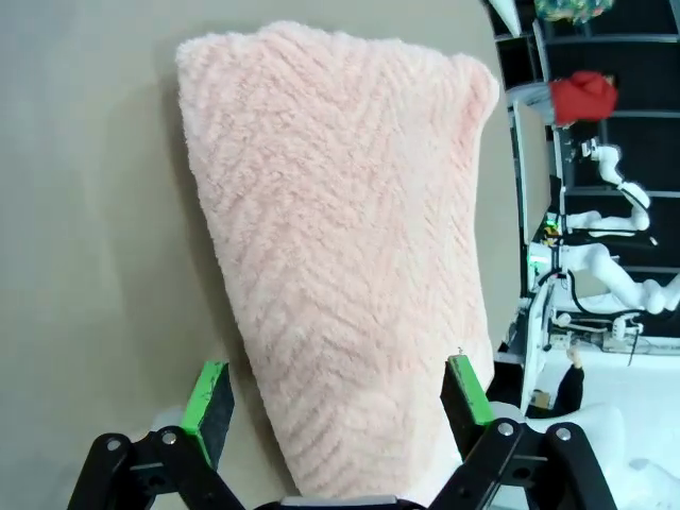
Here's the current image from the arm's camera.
which is deeper the point at (503, 329) or the towel located at (328, 243)
Answer:
the point at (503, 329)
Looking at this photo, is the point at (423, 247) farther from the camera than the point at (660, 143)? Write 1 for yes and 0 for no.
Answer:
0
Need to know if the point at (15, 236) is further from the camera than the point at (502, 264). Write 1 for yes and 0 for no.
Answer:
0
